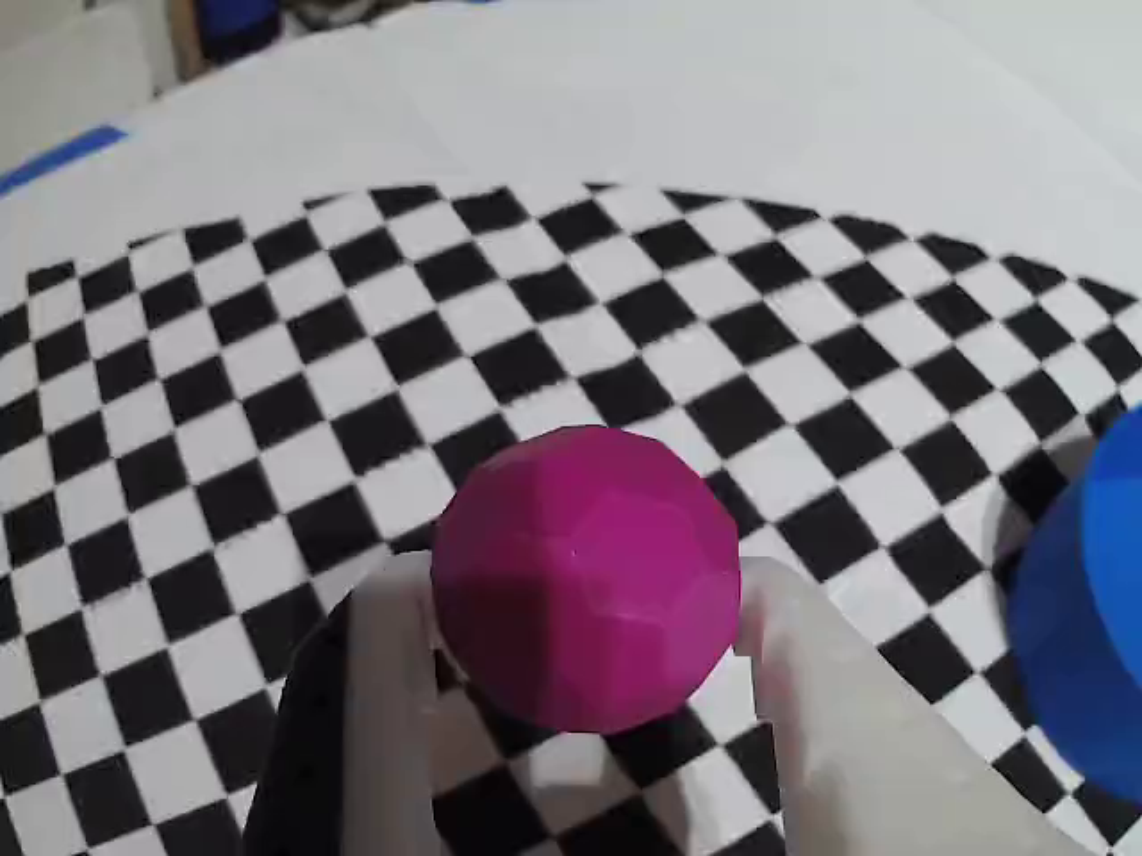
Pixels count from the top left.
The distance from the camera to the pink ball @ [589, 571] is 4.1 inches.
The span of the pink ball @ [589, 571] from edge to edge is 1.4 inches.
